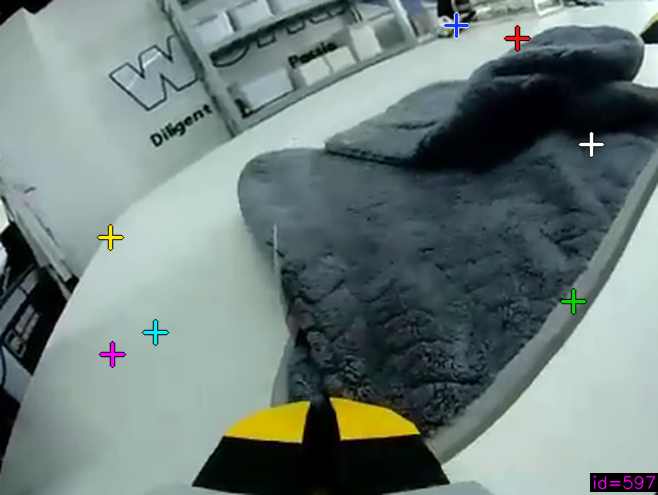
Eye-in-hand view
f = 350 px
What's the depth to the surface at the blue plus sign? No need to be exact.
1131 mm
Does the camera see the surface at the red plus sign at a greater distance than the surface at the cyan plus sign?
Yep
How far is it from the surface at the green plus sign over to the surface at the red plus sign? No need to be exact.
796 mm
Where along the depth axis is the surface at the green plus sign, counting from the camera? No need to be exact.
111 mm
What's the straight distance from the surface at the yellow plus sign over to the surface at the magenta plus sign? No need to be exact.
646 mm
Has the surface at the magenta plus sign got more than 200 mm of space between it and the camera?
Yep
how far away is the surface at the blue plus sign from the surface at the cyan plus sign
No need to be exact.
1464 mm
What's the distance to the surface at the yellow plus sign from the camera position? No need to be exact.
762 mm
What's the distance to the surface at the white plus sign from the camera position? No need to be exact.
168 mm
